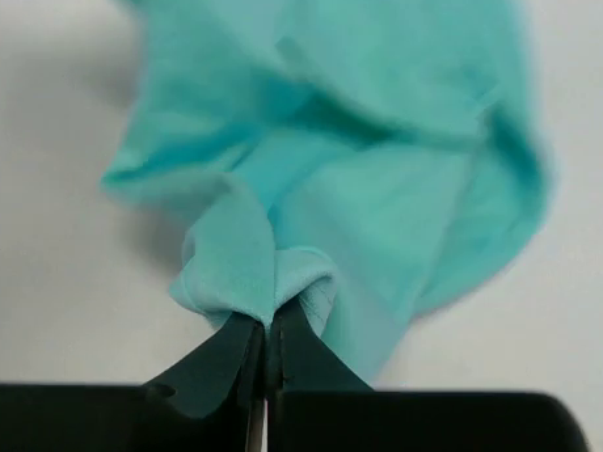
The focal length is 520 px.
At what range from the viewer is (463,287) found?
34.9 cm

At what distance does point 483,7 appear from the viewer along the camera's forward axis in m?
0.365

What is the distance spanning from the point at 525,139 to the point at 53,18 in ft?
1.185

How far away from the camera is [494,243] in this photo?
34.3cm

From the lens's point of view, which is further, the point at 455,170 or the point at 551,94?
the point at 551,94

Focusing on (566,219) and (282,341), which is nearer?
(282,341)

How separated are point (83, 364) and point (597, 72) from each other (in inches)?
16.87

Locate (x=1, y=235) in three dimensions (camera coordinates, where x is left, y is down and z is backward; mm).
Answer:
(219, 7, -369)

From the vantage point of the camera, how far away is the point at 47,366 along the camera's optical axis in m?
0.355

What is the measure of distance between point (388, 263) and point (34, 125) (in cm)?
28.0

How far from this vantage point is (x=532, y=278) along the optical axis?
0.360 meters

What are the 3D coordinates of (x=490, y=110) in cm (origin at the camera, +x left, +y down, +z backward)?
(-12.8, -7.8, -35.1)

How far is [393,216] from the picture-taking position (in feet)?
1.065

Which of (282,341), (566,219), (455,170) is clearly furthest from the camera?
(566,219)

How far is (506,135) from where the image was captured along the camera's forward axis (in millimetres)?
357

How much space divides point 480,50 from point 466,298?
171 millimetres

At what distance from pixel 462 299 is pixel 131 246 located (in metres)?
0.237

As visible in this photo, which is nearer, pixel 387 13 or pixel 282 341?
pixel 282 341

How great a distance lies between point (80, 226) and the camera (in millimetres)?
370

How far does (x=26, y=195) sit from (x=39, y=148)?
0.036 meters

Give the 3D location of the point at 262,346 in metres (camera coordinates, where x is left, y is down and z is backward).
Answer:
(0.008, 0.024, -0.103)

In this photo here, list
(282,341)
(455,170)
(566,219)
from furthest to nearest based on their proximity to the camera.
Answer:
(566,219) > (455,170) > (282,341)

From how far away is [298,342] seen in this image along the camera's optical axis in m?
0.100
